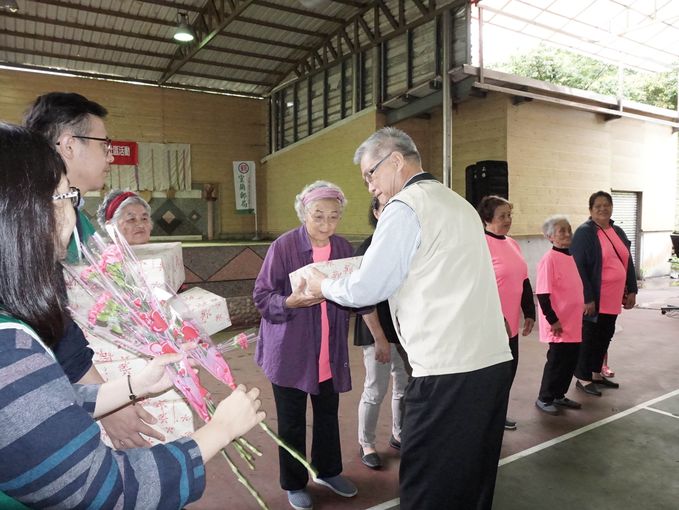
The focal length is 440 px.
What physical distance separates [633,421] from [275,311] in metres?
2.81

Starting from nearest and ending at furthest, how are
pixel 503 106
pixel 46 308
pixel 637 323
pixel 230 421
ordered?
pixel 46 308 → pixel 230 421 → pixel 637 323 → pixel 503 106

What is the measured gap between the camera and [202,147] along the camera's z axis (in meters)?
12.2

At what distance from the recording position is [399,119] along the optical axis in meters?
8.35

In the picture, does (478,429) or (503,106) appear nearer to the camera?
(478,429)

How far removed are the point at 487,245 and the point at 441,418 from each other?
62 cm

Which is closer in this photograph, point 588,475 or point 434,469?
point 434,469

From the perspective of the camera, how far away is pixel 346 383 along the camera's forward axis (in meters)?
2.23

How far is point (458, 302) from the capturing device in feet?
4.66

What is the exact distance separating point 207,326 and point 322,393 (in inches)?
44.9

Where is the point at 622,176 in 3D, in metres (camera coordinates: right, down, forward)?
(6.36, -1.76, 10.17)

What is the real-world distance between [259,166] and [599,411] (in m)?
11.4

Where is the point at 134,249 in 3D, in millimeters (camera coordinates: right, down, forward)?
(-698, -19, 1470)

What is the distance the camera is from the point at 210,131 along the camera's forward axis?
12343 mm

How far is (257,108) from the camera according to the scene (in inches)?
512

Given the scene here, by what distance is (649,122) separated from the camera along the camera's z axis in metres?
10.7

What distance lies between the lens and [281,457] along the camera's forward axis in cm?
221

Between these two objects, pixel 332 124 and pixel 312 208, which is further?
pixel 332 124

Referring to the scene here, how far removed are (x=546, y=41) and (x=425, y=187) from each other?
29.5 ft

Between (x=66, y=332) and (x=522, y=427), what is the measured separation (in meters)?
2.98

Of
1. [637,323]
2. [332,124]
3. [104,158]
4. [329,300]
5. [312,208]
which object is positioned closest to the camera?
[104,158]

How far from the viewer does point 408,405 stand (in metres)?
1.52

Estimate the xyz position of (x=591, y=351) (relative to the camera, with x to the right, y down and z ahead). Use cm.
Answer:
(207, 79, 371)
